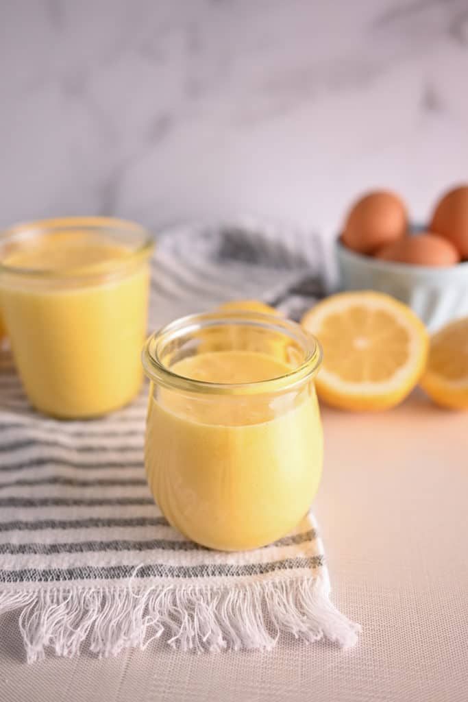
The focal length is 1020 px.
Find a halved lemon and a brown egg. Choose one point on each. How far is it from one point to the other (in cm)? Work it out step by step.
Halved lemon: pixel (366, 349), depth: about 52.5 cm
Brown egg: pixel (421, 251), depth: about 57.2 cm
Offset in the image plane: about 6.7 cm
Depth offset = 57.2 - 52.5 = 4.7 cm
Distance = sqrt(offset in the image plane^2 + depth offset^2) = sqrt(6.7^2 + 4.7^2) = 8.2 cm
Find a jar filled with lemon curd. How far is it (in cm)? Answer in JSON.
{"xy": [234, 428], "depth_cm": 40.2}
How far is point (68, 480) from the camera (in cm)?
47.3
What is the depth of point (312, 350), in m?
0.425
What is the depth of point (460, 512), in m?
0.454
